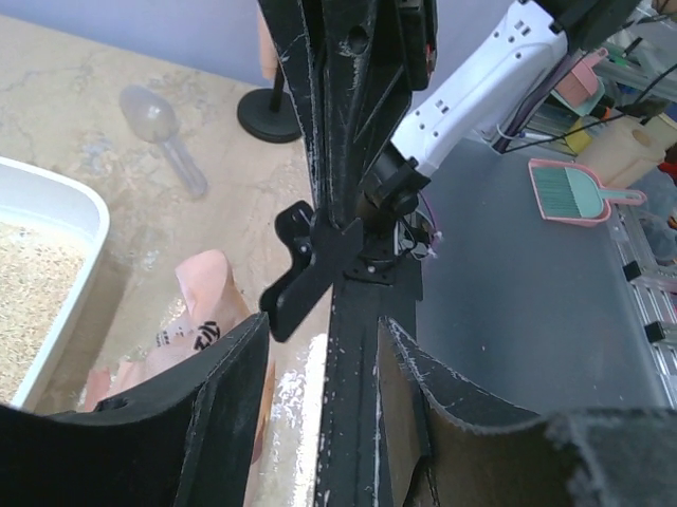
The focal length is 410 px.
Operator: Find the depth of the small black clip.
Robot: Approx. 18.7 cm.
